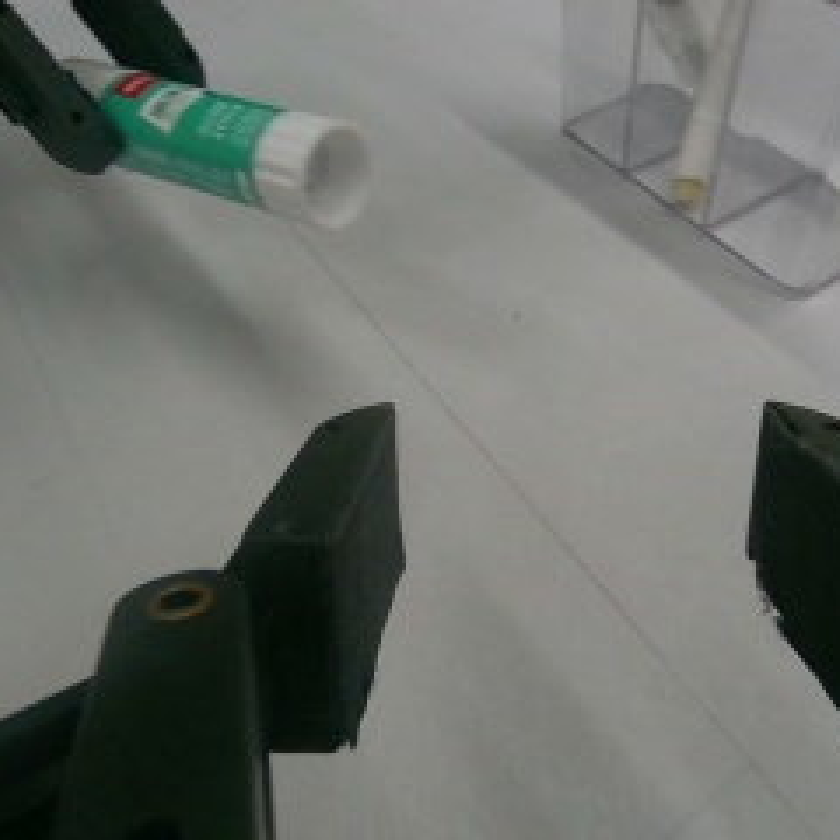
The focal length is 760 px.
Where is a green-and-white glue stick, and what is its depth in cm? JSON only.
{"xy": [257, 152], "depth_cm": 17.3}
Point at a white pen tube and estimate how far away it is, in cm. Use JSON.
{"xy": [719, 78], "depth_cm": 22.0}
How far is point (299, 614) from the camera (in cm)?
7.2
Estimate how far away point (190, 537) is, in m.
0.192
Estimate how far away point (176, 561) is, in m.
0.188
